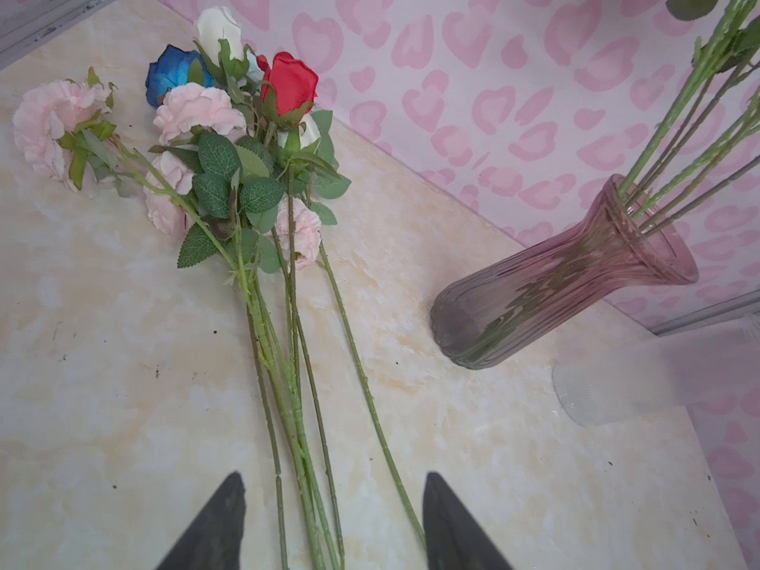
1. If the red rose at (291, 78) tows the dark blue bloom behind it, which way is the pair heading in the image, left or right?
right
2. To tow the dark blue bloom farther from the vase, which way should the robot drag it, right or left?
left
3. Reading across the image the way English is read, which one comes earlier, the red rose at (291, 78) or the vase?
the red rose
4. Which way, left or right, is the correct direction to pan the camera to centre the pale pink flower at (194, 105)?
left
